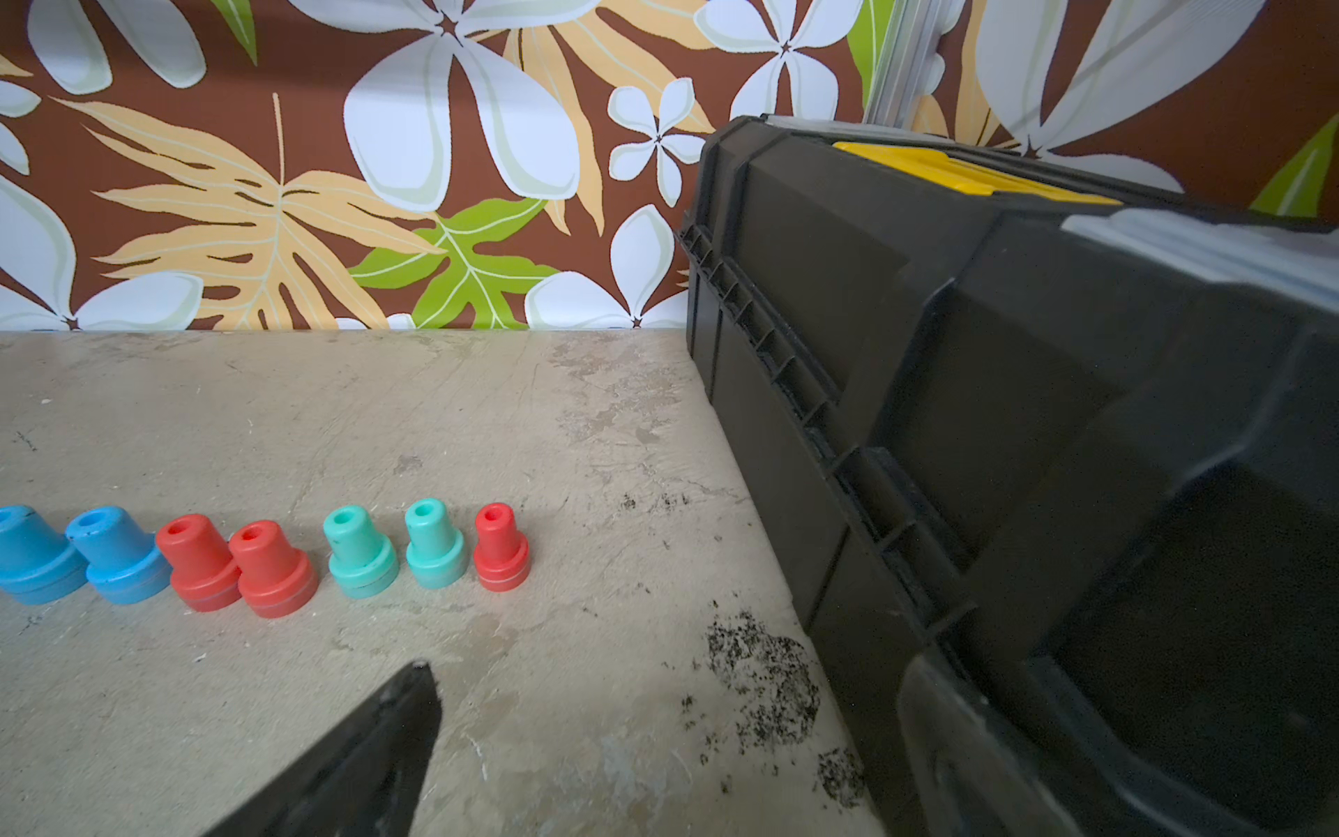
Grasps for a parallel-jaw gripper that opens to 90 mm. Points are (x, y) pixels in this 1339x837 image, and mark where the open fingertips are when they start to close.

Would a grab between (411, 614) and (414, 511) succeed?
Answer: No

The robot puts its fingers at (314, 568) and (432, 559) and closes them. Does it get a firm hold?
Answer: No

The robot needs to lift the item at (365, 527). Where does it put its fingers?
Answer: [[377, 622], [393, 515]]

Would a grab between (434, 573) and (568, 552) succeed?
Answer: No

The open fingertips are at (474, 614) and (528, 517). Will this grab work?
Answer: Yes

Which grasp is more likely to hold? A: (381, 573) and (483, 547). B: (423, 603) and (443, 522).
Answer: B

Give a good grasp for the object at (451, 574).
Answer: [[420, 603], [462, 520]]

